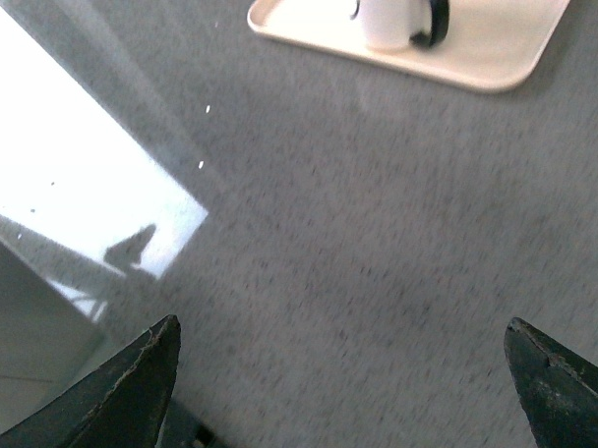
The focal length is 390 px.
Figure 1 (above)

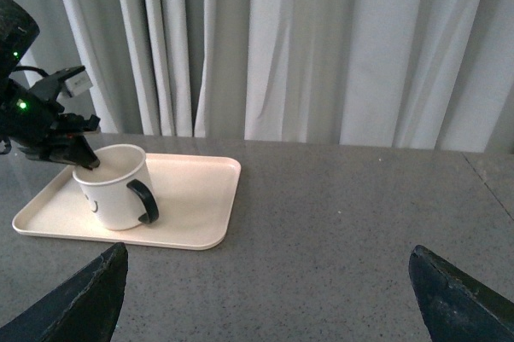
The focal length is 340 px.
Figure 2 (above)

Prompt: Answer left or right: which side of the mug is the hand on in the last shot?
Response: Right.

